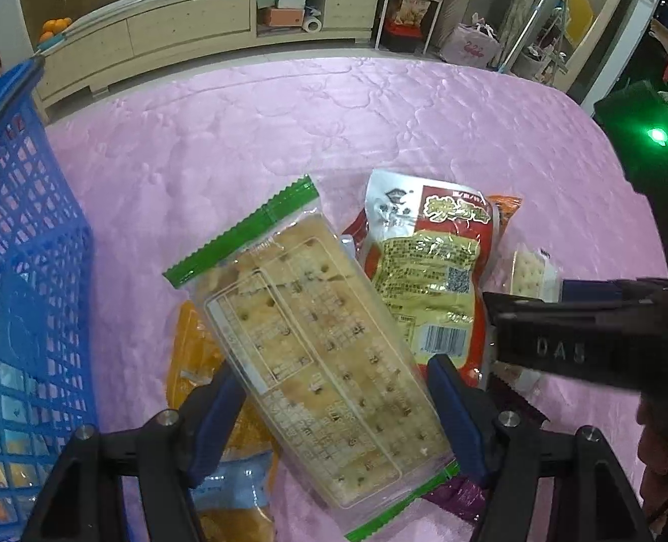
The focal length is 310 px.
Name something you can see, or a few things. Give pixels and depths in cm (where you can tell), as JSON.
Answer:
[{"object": "blue basket", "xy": [5, 289]}, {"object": "long cracker pack", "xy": [312, 345], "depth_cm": 10.5}]

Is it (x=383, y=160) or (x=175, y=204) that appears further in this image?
(x=383, y=160)

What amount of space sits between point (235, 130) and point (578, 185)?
1.142 ft

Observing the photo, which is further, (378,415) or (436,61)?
(436,61)

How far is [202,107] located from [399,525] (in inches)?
13.28

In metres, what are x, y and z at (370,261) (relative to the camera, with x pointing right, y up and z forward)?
(0.019, 0.005, 0.163)

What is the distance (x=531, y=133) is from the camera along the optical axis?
279 mm

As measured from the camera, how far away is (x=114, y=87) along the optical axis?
0.948m

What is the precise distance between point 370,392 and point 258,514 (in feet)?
0.229

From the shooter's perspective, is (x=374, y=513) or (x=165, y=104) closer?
(x=374, y=513)

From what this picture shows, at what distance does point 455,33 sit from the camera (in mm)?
1115

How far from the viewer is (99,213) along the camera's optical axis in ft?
0.566

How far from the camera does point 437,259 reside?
15.3 centimetres

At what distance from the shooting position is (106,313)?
142mm

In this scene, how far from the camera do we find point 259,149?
0.697 feet

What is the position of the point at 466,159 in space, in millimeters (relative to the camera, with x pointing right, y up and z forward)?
(113, 96, 234)

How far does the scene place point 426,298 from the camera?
14.6 centimetres

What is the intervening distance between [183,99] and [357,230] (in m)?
0.225
